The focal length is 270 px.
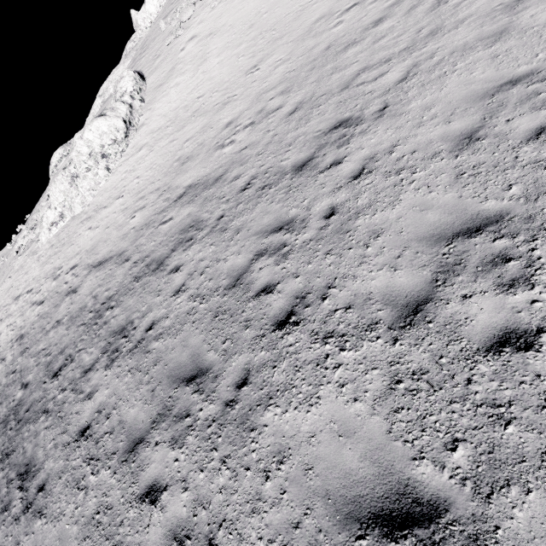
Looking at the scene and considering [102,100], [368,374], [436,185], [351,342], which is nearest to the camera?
[368,374]

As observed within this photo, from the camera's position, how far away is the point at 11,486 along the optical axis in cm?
706

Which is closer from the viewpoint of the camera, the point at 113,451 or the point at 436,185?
the point at 436,185

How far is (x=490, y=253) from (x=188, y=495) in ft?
19.2

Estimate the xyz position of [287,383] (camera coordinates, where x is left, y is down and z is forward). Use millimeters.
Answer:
(-229, 1799, 4445)

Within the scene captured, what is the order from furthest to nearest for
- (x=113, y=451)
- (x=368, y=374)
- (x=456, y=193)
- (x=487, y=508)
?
(x=113, y=451), (x=456, y=193), (x=368, y=374), (x=487, y=508)

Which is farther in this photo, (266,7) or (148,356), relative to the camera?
(266,7)

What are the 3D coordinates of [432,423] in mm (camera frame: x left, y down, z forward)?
(-1888, 1777, 3223)

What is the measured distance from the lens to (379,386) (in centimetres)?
375

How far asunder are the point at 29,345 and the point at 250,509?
14.8 metres

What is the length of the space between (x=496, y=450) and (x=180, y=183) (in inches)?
535

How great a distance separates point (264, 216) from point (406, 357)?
5341mm

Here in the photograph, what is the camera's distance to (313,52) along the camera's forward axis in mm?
12602

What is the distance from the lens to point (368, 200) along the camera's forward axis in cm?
603

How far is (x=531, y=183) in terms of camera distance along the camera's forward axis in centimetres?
438

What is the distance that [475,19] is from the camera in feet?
26.1

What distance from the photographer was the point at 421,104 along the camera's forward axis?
7.09 m

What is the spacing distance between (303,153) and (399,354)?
702cm

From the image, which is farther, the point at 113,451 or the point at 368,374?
the point at 113,451

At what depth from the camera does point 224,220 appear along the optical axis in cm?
891

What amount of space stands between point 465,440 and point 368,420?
3.40 feet

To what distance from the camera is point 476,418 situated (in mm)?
3057

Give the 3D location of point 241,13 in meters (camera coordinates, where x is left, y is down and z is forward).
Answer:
(2.15, -17.95, 18.86)
